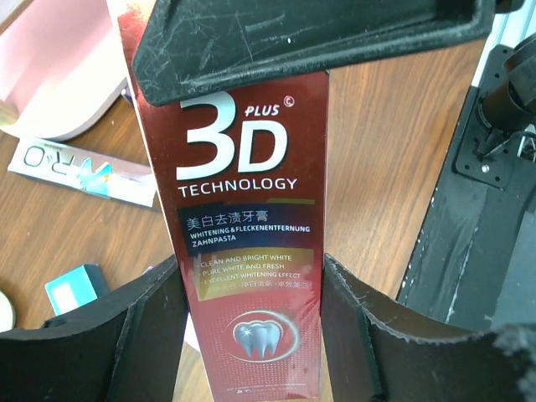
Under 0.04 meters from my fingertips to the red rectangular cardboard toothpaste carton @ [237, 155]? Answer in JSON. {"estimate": false}
